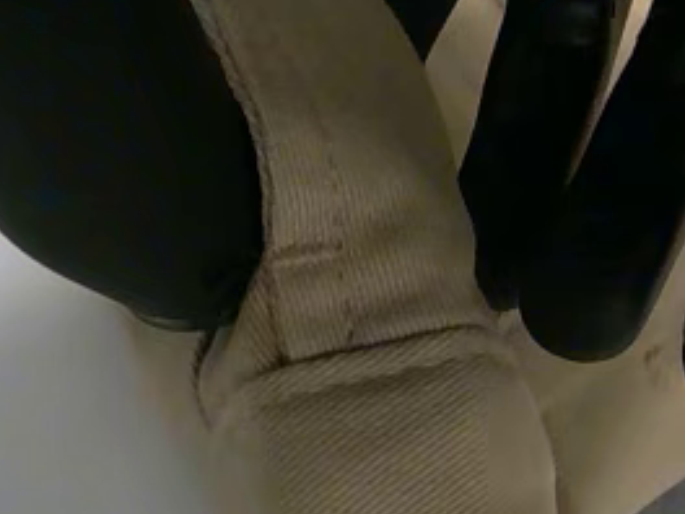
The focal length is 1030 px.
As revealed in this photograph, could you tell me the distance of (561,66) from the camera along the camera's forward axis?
0.132 m

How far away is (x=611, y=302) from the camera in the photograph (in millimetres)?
116

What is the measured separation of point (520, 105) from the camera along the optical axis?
0.133 meters

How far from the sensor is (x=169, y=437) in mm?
146

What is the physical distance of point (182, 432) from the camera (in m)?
0.146

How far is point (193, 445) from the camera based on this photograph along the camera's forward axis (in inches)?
5.76

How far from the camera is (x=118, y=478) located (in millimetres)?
141

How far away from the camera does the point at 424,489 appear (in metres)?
0.103
